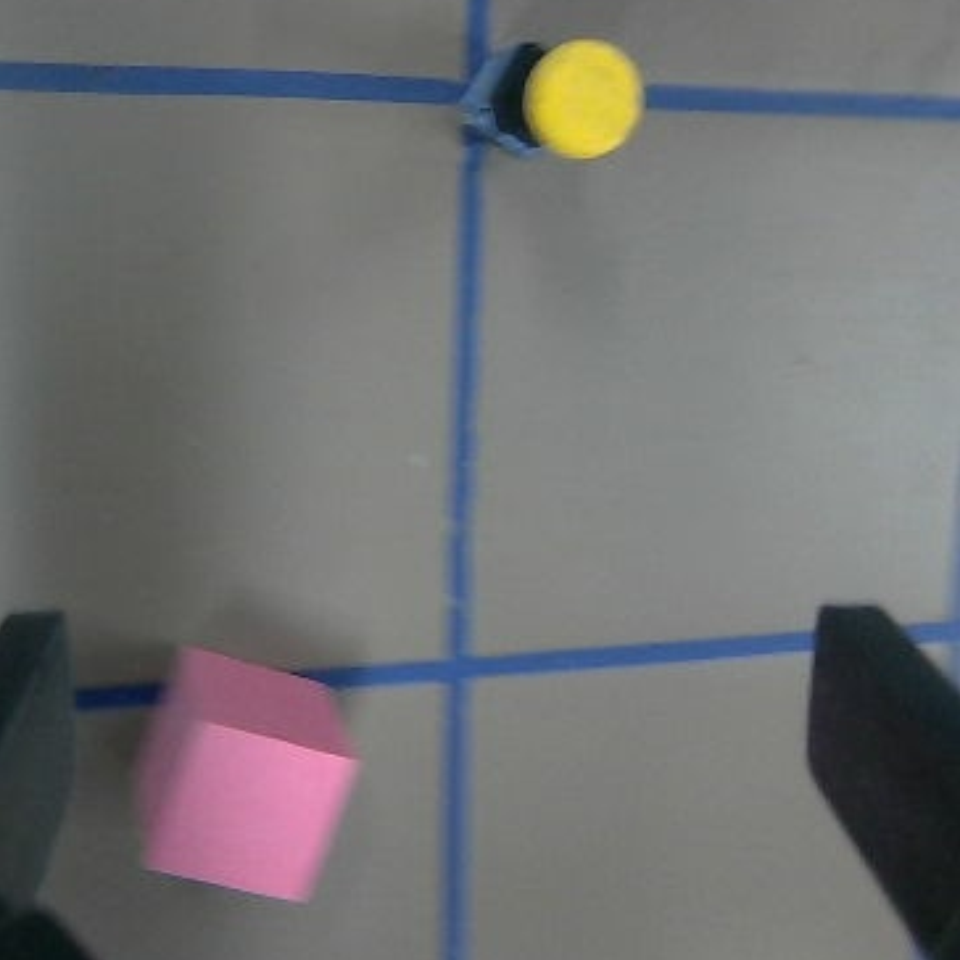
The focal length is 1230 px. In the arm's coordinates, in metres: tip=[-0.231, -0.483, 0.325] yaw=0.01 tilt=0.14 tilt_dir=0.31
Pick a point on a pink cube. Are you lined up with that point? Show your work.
Pink cube: pixel (251, 763)
Going straight down, the gripper lands at: (289, 304)
Gap right in the picture ~ -0.022 m
Gap up in the picture ~ -0.155 m
Picture right, in the arm's axes = (cos(yaw), sin(yaw)) = (cos(0.01), sin(0.01)) = (1.000, 0.010)
Picture up, in the arm's axes = (-sin(yaw), cos(yaw)) = (-0.010, 1.000)
Move = gap right * picture right + gap up * picture up = -0.022 * (1.000, 0.010) + (-0.155) * (-0.010, 1.000) = (-0.020, -0.155) m
Goal = tip + move = (-0.231, -0.483) + (-0.020, -0.155) = (-0.251, -0.638) m
Distance to move = sqrt((-0.020)**2 + (-0.155)**2) = 0.156 m
Lined up (within 0.02 m)? 0.156 >= 0.02, so no
